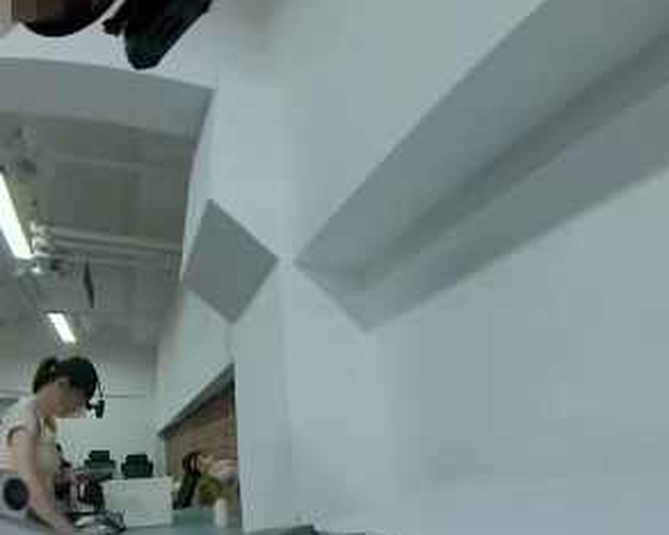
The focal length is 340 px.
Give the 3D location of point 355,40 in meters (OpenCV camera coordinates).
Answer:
(0.043, -0.449, 0.655)

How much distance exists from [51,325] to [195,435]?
313.9cm

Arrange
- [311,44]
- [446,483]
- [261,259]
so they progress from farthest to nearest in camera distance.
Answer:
[311,44]
[261,259]
[446,483]

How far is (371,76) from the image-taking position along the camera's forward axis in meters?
0.58

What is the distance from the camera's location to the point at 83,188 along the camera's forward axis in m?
2.26

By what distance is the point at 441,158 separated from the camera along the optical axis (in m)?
0.52

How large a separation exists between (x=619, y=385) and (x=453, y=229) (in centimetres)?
34.7

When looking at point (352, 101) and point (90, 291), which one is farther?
point (90, 291)

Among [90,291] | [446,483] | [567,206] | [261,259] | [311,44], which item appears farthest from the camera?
[90,291]

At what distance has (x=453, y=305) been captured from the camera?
1.794 feet

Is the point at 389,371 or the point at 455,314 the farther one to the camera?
the point at 389,371

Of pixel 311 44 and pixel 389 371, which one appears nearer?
pixel 389 371

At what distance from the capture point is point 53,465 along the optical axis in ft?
2.83

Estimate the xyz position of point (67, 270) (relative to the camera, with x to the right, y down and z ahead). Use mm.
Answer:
(-2587, -96, 2873)

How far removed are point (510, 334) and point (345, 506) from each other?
408 millimetres

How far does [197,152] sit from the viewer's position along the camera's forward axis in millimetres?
1120

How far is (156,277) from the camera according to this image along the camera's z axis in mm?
3346

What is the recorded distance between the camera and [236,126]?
0.86 metres

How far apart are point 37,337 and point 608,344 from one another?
17.718 ft

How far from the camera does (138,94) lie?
0.98m

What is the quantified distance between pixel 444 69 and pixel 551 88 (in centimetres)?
14.1

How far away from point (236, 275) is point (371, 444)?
0.51 metres

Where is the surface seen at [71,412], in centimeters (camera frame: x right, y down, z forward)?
(-98.3, 48.8, 99.4)
